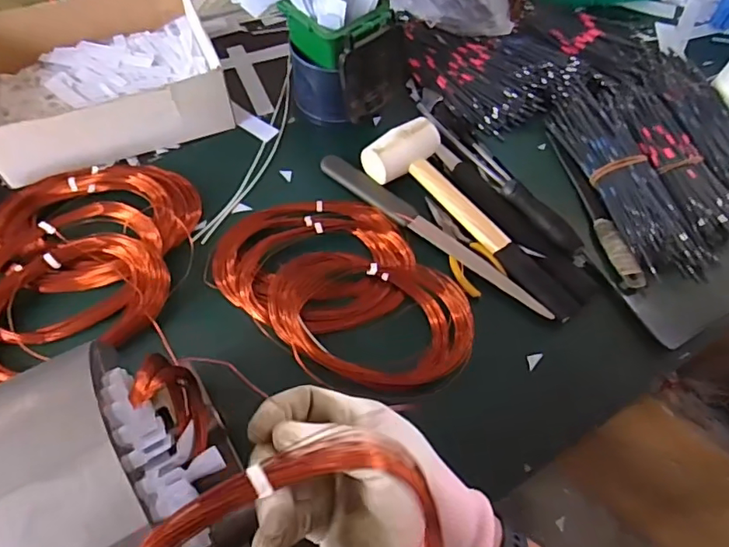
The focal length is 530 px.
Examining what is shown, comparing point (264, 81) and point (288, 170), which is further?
point (264, 81)

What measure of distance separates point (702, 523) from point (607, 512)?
194 mm

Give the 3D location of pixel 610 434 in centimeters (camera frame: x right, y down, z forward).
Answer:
(44.1, 28.9, 92.8)

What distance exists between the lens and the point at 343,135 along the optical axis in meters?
0.618

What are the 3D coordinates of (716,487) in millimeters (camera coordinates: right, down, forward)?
(556, 338, 811)

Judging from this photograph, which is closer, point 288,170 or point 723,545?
point 288,170

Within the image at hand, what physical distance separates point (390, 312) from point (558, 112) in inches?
12.33

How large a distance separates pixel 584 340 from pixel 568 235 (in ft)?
0.337

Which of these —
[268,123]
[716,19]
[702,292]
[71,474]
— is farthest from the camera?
[716,19]

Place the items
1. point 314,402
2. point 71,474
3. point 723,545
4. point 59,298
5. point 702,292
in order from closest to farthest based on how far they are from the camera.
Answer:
1. point 71,474
2. point 314,402
3. point 702,292
4. point 59,298
5. point 723,545

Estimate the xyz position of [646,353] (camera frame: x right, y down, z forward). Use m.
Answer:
(0.266, 0.075, 0.489)

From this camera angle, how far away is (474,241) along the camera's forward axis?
52.0 cm

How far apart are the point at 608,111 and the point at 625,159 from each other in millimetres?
68

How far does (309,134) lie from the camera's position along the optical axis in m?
0.618

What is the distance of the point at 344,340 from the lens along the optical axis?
19.58 inches

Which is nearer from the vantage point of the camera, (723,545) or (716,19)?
(716,19)

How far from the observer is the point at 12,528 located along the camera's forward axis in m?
0.224

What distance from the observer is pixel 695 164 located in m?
0.545

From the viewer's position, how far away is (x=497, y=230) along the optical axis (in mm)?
513

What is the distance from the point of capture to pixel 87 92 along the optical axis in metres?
0.594

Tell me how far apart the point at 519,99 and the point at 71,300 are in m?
0.531

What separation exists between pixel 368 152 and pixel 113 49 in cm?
33.3

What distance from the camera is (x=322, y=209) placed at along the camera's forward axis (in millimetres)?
549
